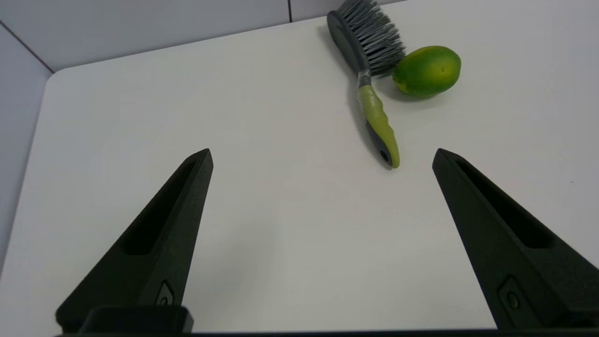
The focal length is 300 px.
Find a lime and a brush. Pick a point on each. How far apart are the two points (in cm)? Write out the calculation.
Lime: at (427, 70), depth ≈ 37.0 cm
Brush: at (362, 29), depth ≈ 42.9 cm
Difference in the image plane ≈ 10.4 cm
Depth difference = 42.9 - 37.0 = 5.9 cm
Straight-line distance = sqrt(difference in the image plane^2 + depth difference^2) = sqrt(10.4^2 + 5.9^2) = 12.0 cm
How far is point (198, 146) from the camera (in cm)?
40.7
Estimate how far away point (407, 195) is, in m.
0.357
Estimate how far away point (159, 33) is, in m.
0.484
